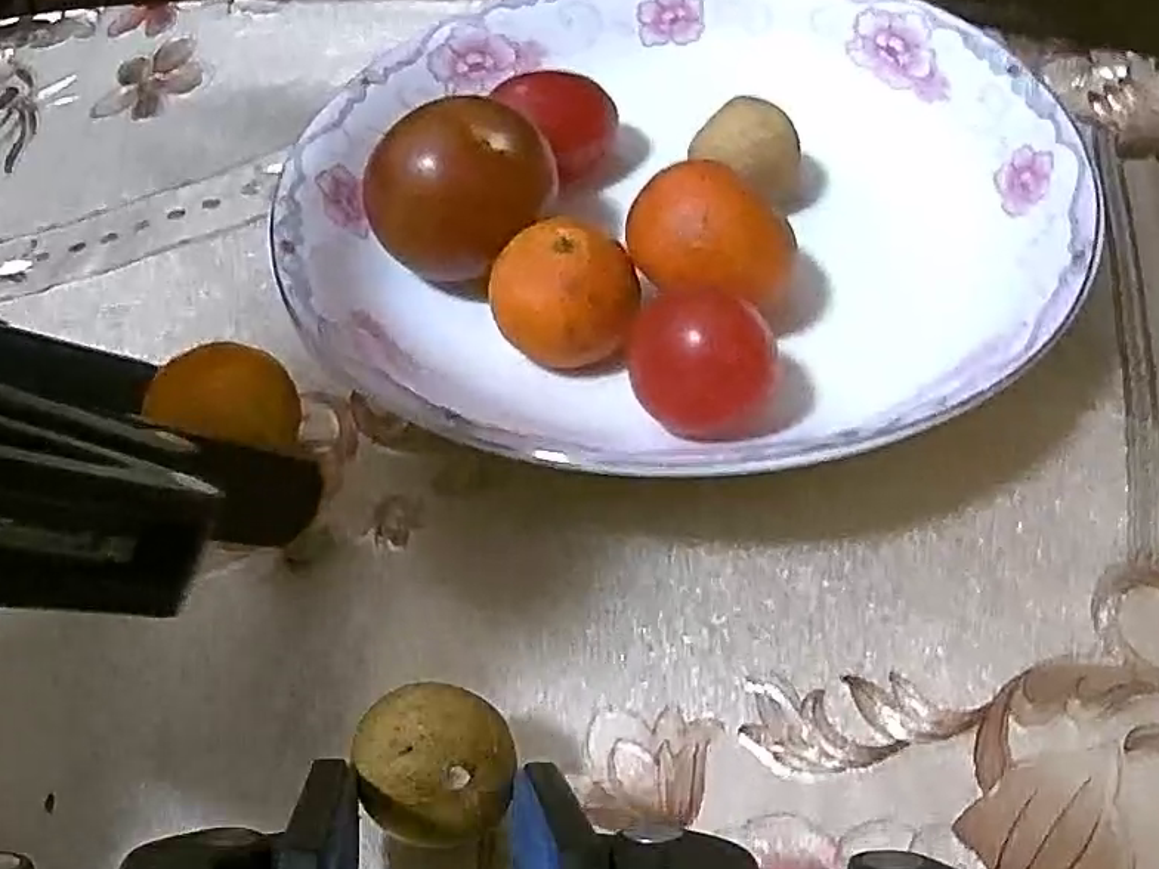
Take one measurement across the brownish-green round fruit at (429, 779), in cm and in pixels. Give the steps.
Real span ≈ 2.1 cm
Endpoints: (418, 848), (445, 683)
Span in the image = √((445 - 418)² + (848 - 683)²) = 167 px
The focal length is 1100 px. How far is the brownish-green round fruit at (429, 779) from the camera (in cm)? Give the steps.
Distance = focal length × real span / span in the image = 1100 × 2.1 / 167 = 13.8 cm
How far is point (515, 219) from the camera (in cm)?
22.0
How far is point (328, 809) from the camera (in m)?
0.118
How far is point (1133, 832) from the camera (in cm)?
14.6
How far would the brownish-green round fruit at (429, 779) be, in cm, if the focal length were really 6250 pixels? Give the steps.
Distance = focal length × real span / span in the image = 6250 × 2.1 / 167 = 78.6 cm
